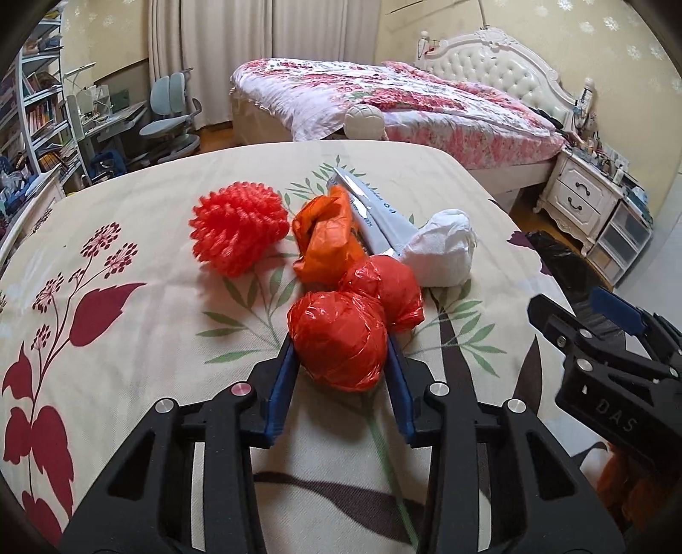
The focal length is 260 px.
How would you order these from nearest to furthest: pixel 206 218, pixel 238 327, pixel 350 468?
1. pixel 350 468
2. pixel 206 218
3. pixel 238 327

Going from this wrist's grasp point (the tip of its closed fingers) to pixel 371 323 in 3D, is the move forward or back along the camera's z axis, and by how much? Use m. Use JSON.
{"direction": "back", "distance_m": 0.030}

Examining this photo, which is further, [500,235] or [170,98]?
[170,98]

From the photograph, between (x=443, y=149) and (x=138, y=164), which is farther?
(x=138, y=164)

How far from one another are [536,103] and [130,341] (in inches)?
98.01

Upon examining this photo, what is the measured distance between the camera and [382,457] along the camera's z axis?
0.320 feet

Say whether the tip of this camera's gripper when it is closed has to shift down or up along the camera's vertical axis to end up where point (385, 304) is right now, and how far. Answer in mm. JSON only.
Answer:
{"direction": "up", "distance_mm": 21}

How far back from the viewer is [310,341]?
93 millimetres

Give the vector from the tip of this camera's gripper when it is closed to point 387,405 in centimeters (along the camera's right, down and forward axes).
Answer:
(2.2, 2.8, -1.5)

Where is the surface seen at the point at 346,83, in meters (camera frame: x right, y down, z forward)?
(0.015, -0.610, 0.677)

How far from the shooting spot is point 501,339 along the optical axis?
0.470ft

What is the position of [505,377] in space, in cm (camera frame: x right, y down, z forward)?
(9.7, 6.0, 12.6)

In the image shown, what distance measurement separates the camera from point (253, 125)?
4.385 feet

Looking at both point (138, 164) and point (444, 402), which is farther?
point (138, 164)

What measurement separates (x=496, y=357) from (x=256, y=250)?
155mm

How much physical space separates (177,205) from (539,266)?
35.6 centimetres

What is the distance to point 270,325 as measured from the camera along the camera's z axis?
141 millimetres

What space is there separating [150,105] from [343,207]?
2.70 metres

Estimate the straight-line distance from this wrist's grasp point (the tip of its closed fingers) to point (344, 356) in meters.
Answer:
0.04

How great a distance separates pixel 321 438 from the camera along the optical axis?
0.10m

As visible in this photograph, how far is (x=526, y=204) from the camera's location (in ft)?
5.08

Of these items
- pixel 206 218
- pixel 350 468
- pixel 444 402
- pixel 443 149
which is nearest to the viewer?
pixel 444 402

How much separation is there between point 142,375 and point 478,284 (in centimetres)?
22.6

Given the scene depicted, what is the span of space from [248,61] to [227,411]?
2929mm

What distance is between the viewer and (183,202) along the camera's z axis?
0.727ft

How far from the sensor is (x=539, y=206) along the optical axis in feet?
4.77

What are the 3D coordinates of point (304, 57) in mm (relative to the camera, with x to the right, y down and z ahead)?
(-397, -2306, 2058)
